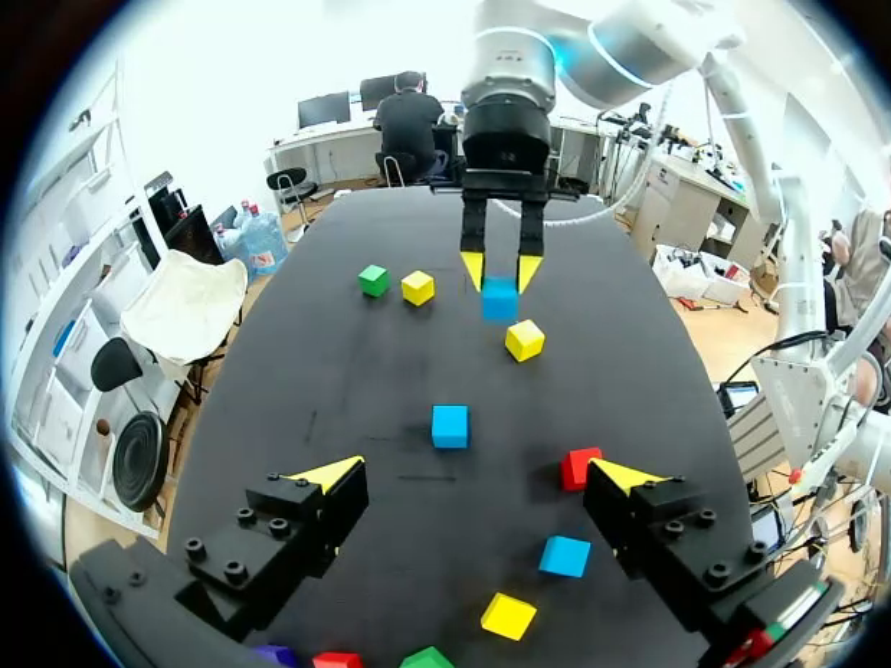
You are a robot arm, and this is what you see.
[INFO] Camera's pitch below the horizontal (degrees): 48°
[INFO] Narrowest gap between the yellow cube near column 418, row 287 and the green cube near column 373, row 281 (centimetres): 3.0cm
